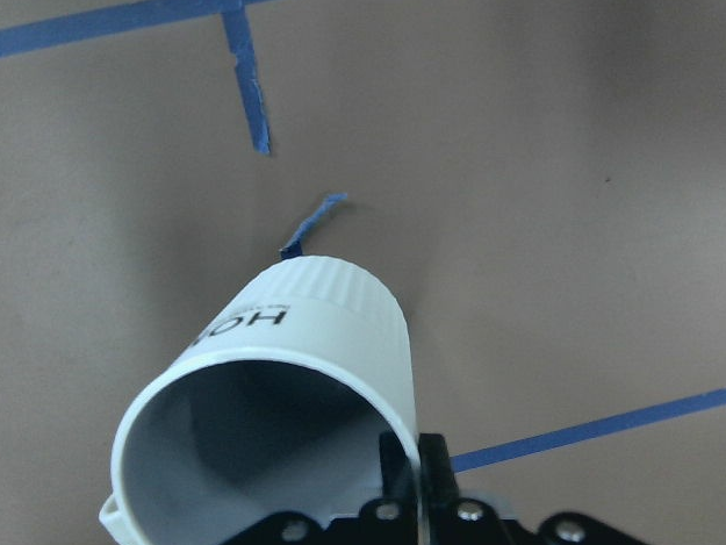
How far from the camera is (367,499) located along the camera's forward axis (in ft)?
0.603

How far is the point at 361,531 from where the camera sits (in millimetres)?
107

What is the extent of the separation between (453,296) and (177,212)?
13.3 cm

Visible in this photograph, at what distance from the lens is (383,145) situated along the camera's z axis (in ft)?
0.783

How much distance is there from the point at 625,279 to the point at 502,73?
0.117 metres

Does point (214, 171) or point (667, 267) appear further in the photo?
point (667, 267)

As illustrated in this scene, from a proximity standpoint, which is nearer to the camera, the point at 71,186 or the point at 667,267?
the point at 71,186

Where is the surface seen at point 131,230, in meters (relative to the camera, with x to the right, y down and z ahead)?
(-0.101, -0.018, 0.237)

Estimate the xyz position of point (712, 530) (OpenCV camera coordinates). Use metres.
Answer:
(0.204, 0.150, 0.309)

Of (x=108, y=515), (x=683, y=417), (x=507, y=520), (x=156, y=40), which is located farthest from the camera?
(x=683, y=417)

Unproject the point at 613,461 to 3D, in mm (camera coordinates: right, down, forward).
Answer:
(136, 103, 291)

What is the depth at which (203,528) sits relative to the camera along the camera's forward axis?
163 mm

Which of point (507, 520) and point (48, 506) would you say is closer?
point (507, 520)

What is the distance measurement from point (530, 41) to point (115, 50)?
174 millimetres

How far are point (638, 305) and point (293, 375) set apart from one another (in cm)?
17.5

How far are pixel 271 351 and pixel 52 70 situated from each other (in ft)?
0.556

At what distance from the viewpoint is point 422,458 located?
0.463 feet

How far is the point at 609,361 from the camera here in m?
0.275

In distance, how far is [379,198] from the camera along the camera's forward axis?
0.801 ft

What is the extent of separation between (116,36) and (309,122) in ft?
0.274

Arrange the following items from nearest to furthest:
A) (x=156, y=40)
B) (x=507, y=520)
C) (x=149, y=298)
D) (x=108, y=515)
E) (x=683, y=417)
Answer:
(x=507, y=520)
(x=108, y=515)
(x=156, y=40)
(x=149, y=298)
(x=683, y=417)

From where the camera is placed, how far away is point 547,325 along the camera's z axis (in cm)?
26.7

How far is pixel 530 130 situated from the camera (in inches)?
9.58
